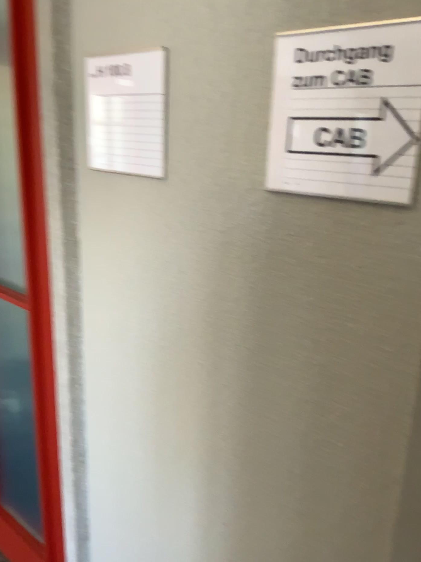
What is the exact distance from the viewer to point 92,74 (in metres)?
0.94

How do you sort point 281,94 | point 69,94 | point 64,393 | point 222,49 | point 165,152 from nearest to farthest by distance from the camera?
point 281,94 < point 222,49 < point 165,152 < point 69,94 < point 64,393

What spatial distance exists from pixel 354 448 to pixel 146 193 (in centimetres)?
56

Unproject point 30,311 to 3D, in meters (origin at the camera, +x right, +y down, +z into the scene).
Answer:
(-0.47, 0.08, 1.26)

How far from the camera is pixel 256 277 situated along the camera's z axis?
0.77 metres

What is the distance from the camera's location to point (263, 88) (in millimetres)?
701

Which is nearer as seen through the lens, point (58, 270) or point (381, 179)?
point (381, 179)

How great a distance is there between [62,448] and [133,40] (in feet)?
3.16

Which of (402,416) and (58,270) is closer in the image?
(402,416)

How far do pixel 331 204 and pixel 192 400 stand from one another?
0.47 meters

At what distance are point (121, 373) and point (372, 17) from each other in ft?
2.65

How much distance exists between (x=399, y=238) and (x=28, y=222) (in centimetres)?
91

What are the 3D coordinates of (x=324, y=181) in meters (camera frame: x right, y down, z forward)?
(0.16, -0.14, 0.66)

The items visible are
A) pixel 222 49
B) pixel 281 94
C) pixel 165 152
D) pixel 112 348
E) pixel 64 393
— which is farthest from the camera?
pixel 64 393

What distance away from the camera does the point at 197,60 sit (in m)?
0.77

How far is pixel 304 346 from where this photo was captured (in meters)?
0.74

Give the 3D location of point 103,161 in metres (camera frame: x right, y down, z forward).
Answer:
(-0.21, -0.24, 0.96)

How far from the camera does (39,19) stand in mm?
949

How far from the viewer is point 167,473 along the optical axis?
3.37ft

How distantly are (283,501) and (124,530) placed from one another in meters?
0.53

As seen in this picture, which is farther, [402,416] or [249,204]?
[249,204]

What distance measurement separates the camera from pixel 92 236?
40.3 inches

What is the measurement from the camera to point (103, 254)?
1013 millimetres
